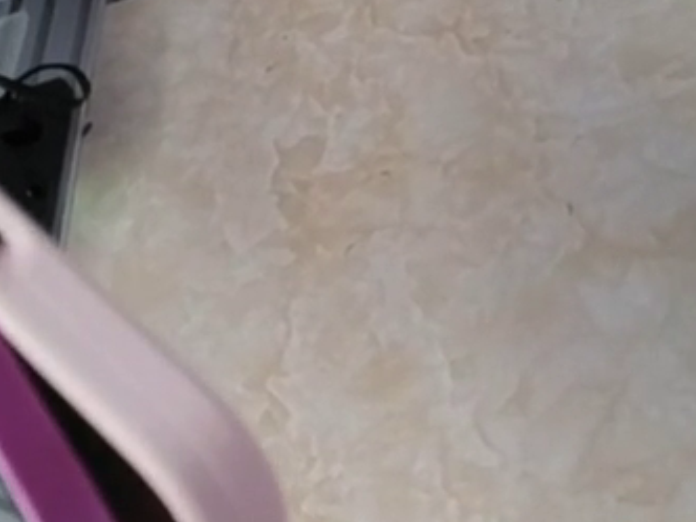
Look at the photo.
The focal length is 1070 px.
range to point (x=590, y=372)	40.4 cm.
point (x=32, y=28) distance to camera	68.2 cm.
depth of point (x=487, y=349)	42.5 cm.
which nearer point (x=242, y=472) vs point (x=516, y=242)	Point (x=242, y=472).
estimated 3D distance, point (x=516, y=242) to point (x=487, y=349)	5.2 cm.
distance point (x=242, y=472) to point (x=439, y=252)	36.2 cm.
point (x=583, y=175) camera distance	46.1 cm.
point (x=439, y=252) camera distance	46.2 cm.
